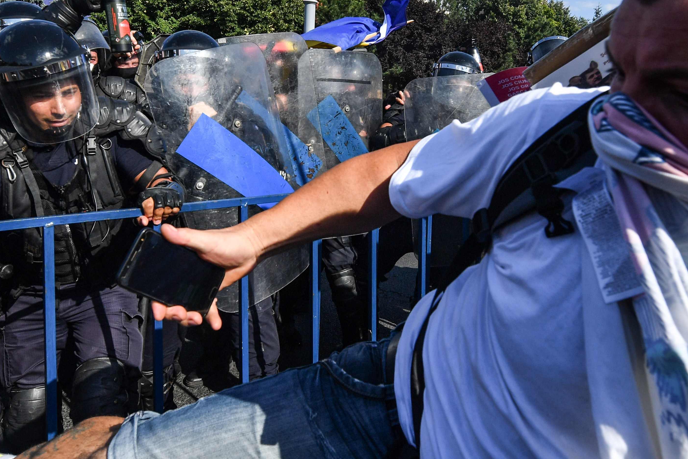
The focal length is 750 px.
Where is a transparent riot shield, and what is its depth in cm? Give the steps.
Position in the image: (226, 147)
Endpoints: (199, 52), (270, 293)
Apparent size = sqrt((270 - 199)^2 + (293 - 52)^2) = 251 px
Physical size: about 71.8 cm
Depth = focal length * physical size / apparent size = 750 * 71.8 / 251 = 214.5 cm
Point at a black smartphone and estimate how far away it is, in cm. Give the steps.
Position in the image: (169, 273)
Endpoints: (127, 254), (215, 293)
Apparent size = sqrt((215 - 127)^2 + (293 - 254)^2) = 96 px
Physical size: about 16.2 cm
Depth = focal length * physical size / apparent size = 750 * 16.2 / 96 = 126.6 cm
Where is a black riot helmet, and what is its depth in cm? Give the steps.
Position in the image: (42, 82)
Endpoints: (14, 23), (72, 137)
Apparent size = sqrt((72 - 14)^2 + (137 - 23)^2) = 128 px
Physical size: about 35.0 cm
Depth = focal length * physical size / apparent size = 750 * 35.0 / 128 = 205.1 cm
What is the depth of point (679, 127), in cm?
82.6
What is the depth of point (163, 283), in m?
1.255
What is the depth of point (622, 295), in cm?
82.6
